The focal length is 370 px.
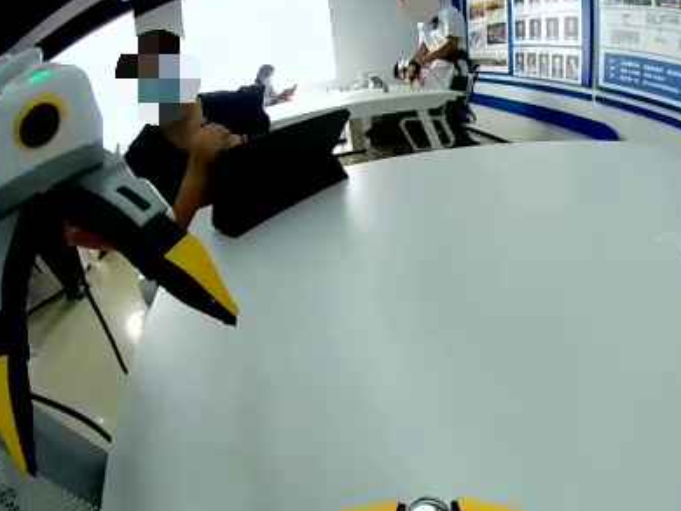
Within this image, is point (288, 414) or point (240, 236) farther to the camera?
point (240, 236)

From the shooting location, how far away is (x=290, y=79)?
3.998 m

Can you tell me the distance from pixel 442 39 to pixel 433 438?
2.640 meters

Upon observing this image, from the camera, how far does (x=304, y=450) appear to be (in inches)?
7.48

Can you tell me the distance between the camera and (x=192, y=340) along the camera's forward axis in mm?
310

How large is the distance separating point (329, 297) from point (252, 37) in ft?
14.537

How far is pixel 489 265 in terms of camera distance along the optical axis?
31.3cm

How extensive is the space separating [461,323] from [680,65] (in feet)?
7.893

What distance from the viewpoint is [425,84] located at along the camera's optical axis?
242.4cm

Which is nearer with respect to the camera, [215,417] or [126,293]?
[215,417]

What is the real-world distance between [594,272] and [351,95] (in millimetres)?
2661

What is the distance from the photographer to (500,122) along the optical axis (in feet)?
11.742

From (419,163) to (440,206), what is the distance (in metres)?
0.215

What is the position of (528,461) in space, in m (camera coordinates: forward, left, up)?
(0.149, -0.093, -0.105)

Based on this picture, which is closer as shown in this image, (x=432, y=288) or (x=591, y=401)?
(x=591, y=401)

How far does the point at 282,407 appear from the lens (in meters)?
0.223

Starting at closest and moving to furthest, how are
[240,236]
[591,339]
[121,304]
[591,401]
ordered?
[591,401] < [591,339] < [240,236] < [121,304]

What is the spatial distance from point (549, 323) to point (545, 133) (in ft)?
10.919

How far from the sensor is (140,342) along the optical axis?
33.1 cm

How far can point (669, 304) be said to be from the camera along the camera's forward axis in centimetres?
21.7

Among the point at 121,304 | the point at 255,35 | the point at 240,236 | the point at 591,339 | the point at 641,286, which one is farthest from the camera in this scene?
the point at 255,35

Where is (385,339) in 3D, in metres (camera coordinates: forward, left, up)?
(0.258, -0.031, -0.060)

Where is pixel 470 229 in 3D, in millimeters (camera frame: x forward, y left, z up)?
(382, -138, 31)
